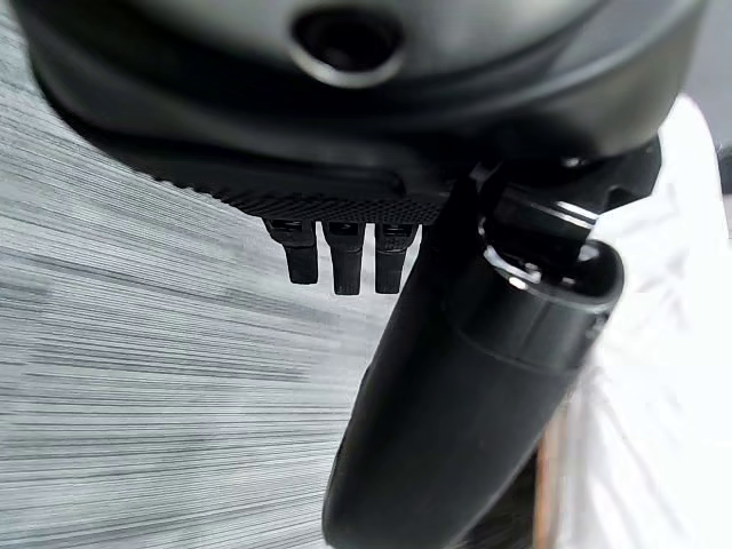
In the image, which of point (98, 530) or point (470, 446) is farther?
point (98, 530)

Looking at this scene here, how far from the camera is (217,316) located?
2.068 feet

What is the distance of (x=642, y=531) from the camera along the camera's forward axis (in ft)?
2.197

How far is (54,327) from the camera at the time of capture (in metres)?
0.480

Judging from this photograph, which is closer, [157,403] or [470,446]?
[470,446]

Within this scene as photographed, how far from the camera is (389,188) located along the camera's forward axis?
0.228 feet

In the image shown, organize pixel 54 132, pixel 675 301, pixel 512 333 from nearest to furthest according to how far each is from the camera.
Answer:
pixel 512 333, pixel 54 132, pixel 675 301

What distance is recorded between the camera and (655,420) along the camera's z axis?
695mm

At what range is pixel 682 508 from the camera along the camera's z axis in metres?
0.642

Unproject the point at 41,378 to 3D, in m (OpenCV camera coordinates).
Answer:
(-0.468, 0.123, 0.468)

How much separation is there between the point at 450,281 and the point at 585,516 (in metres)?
0.932

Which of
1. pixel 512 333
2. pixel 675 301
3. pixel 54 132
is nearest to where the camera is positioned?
pixel 512 333

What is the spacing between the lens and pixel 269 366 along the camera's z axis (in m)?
0.697

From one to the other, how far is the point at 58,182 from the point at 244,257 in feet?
0.917

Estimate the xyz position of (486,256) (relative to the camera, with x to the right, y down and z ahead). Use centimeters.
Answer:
(1.8, -0.6, 6.1)

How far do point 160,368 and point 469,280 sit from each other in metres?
0.647

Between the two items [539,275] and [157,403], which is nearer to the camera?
[539,275]

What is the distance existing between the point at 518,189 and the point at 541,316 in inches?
0.89

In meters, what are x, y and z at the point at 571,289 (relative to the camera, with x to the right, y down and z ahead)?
(0.034, 0.000, 0.063)

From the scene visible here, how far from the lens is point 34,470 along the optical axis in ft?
1.492

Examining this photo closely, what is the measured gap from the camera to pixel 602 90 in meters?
0.046

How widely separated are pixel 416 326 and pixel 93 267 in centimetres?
62.3

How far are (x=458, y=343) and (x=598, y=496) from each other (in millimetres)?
902
